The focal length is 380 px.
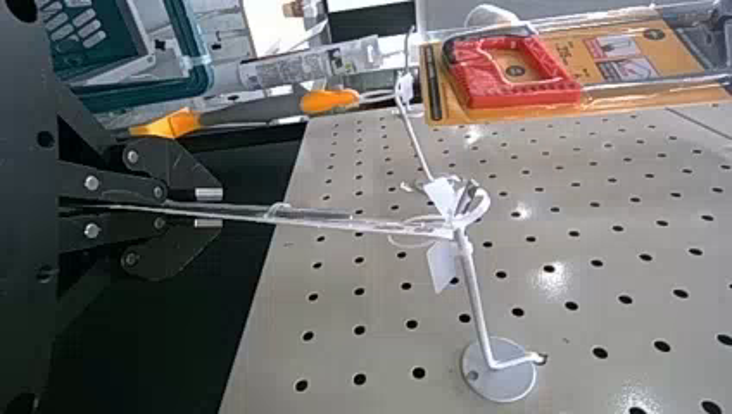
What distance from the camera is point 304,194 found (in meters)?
0.34

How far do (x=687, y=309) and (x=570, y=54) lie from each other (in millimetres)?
197

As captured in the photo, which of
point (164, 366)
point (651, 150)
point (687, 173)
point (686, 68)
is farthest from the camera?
point (651, 150)

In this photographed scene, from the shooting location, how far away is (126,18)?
0.34 meters

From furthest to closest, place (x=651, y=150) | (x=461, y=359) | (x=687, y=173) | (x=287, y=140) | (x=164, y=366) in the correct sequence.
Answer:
(x=287, y=140), (x=651, y=150), (x=687, y=173), (x=164, y=366), (x=461, y=359)

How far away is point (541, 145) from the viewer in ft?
1.17

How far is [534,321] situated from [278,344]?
0.14 m

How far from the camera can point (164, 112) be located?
271 mm

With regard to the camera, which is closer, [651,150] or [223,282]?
[223,282]

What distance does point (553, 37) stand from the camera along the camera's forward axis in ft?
0.98

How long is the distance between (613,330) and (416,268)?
11.0cm

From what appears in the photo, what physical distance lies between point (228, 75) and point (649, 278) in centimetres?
43.8

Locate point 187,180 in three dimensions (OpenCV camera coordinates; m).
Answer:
(-0.066, -0.009, 0.134)

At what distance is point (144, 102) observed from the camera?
0.774ft

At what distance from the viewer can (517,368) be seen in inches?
6.90

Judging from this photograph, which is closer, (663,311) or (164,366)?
(663,311)

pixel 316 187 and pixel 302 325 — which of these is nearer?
pixel 302 325

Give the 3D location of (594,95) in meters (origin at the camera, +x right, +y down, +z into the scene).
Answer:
(0.149, -0.073, 0.248)

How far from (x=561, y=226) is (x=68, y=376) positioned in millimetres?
320

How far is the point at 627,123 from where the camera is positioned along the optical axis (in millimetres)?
376

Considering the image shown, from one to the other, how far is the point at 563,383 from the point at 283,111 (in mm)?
238

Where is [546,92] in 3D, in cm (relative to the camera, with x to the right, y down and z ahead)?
(11.7, -7.6, 24.9)

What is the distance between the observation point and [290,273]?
25.5 cm
